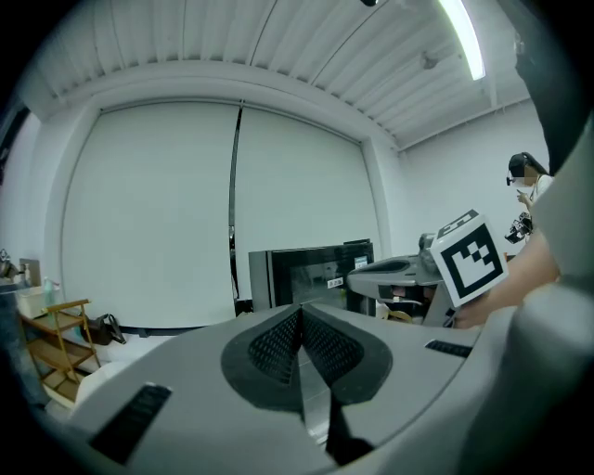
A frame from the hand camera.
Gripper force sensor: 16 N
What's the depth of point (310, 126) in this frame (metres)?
1.47
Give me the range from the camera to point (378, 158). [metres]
1.74
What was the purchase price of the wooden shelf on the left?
Cannot be determined from the photo.
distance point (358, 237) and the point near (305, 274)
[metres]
1.45
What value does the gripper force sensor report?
The gripper force sensor reports 16 N.
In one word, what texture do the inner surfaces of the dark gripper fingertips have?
Bumpy
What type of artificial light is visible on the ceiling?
A bright white strip light.
